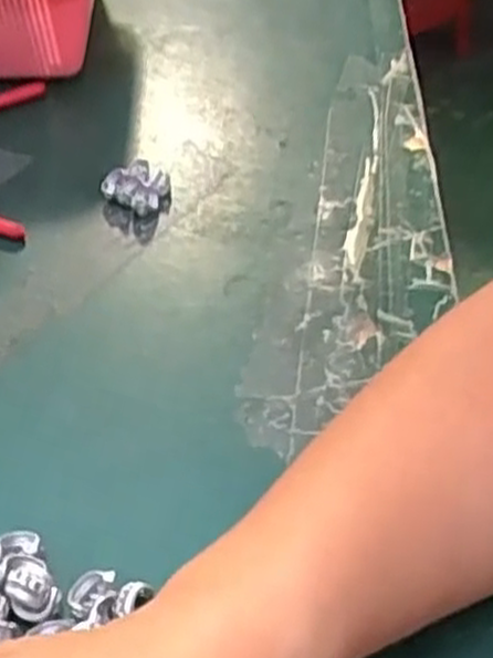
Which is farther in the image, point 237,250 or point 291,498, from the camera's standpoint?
point 237,250

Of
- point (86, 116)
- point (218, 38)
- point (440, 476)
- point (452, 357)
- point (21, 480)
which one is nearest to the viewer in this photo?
point (440, 476)

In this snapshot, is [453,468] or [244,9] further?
[244,9]

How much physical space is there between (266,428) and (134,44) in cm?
35.4

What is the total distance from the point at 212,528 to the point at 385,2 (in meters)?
0.472

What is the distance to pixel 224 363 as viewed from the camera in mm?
400

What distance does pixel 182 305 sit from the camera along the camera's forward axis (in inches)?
16.69

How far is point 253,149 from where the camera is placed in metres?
0.522

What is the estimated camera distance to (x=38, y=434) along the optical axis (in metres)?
0.368

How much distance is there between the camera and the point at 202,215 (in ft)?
1.559

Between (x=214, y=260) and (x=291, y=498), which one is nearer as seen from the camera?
(x=291, y=498)

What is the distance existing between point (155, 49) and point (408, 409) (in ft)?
1.311

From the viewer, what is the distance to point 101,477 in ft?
1.162

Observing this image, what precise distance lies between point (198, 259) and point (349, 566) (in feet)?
0.772

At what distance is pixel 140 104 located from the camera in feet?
1.816

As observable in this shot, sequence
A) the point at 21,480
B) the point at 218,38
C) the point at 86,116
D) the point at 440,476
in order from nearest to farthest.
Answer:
1. the point at 440,476
2. the point at 21,480
3. the point at 86,116
4. the point at 218,38

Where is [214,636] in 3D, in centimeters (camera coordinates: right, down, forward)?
(-0.8, 7.9, 22.0)

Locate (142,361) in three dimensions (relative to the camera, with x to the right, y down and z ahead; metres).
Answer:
(-0.048, 0.015, 0.400)

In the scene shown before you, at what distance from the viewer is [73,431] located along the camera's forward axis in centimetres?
37.0

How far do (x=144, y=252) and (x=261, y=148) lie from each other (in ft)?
0.391

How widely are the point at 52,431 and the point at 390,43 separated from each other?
400 millimetres

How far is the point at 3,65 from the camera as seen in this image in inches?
21.75

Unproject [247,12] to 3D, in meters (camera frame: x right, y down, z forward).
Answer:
(0.000, -0.230, 0.646)
